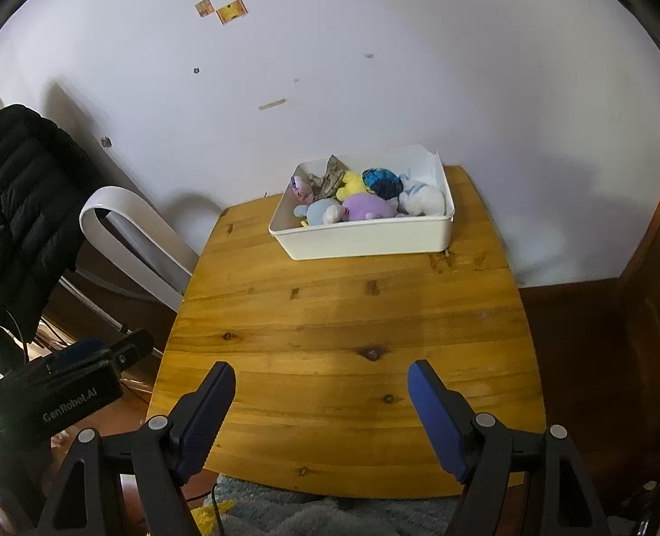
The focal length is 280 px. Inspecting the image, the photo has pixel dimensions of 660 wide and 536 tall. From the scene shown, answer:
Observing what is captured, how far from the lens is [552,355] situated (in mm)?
802

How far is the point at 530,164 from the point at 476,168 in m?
0.159

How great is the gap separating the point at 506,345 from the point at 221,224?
68.8 centimetres

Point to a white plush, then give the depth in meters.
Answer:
(424,199), 0.428 meters

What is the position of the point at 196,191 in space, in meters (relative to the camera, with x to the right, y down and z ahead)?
(-0.366, -0.217, 0.689)

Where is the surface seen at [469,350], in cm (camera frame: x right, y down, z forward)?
(17.8, 10.1, 30.9)

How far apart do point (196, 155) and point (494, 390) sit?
30.15 inches

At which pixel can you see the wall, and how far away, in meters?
(363,86), 0.470 meters

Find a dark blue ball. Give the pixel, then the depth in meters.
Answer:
(384, 183), 0.479 meters

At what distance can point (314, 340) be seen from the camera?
393 millimetres

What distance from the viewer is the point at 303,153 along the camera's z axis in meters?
0.600

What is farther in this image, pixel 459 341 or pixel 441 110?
pixel 441 110

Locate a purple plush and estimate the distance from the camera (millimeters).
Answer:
(366, 208), 443 millimeters

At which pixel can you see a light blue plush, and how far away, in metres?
(321, 211), 0.484 metres

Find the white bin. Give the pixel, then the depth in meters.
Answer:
(363, 239), 0.435 meters

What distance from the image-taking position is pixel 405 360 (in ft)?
1.089

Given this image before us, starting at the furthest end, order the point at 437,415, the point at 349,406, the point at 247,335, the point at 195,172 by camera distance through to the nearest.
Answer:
the point at 195,172 → the point at 247,335 → the point at 349,406 → the point at 437,415

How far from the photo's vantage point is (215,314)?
48.8 centimetres

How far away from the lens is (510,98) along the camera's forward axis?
1.351ft

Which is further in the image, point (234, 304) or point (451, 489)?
point (234, 304)

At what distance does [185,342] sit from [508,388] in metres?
0.533

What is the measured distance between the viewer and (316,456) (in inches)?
11.06

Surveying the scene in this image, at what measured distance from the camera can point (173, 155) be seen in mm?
600
